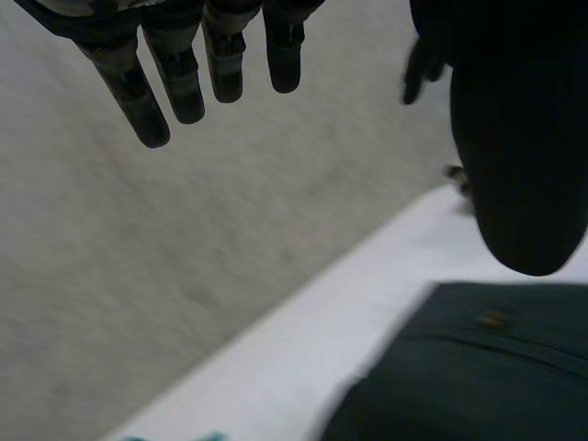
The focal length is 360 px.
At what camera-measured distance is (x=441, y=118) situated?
966 millimetres

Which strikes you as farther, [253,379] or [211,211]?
[211,211]

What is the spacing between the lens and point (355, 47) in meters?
0.849

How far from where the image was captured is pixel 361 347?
40.8 cm

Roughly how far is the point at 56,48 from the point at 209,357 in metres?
0.563

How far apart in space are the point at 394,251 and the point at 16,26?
2.295 ft

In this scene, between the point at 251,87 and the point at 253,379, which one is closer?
the point at 253,379

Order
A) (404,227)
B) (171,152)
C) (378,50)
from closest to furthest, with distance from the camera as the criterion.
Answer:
(171,152)
(404,227)
(378,50)

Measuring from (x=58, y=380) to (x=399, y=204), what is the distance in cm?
74.2

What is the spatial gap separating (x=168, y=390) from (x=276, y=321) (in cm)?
20.7

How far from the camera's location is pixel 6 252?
51.0 cm

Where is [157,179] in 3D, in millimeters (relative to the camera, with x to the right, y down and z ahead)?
(-235, -75, 616)

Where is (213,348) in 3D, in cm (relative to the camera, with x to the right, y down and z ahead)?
(-14.3, 22.0, 63.2)

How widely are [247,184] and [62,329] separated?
0.381 m

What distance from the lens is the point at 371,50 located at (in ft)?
2.861

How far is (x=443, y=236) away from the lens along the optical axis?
22.94 inches

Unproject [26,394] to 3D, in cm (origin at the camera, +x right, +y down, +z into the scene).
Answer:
(-37.9, 24.1, 50.4)

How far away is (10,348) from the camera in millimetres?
501

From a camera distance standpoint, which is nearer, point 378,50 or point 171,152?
point 171,152

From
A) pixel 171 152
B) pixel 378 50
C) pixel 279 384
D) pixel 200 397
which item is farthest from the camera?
pixel 378 50

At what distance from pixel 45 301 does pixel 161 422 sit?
244mm

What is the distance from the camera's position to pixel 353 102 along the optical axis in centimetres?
83.1

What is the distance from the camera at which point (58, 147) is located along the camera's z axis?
0.553 m
